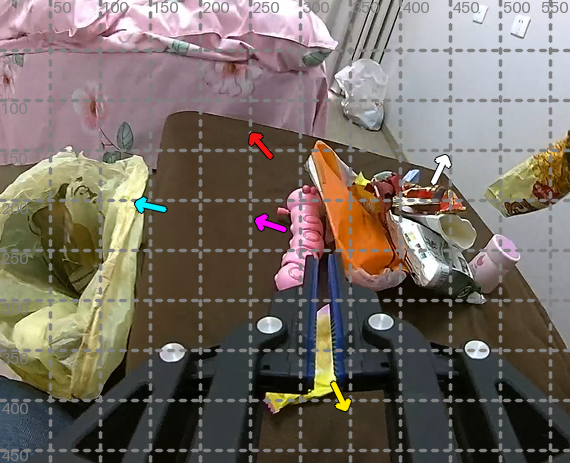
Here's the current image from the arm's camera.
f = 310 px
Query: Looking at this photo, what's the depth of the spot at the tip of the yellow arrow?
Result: roughly 0.202 m
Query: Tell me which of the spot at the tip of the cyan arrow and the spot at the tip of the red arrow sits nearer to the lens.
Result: the spot at the tip of the cyan arrow
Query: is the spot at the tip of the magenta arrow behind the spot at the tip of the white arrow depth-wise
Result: no
